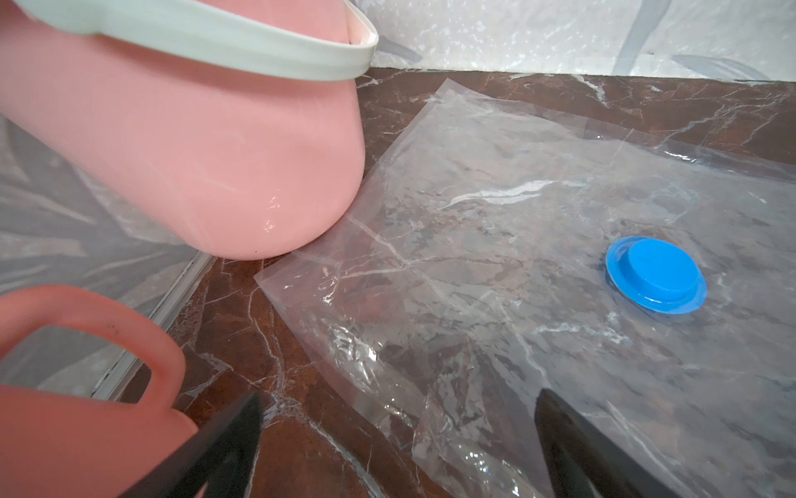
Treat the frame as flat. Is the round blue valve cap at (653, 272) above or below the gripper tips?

The round blue valve cap at (653, 272) appears above the gripper tips in the frame.

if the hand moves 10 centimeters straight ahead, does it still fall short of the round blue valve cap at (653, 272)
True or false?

False.

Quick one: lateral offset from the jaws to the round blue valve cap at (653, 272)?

Something like 15 centimeters right.

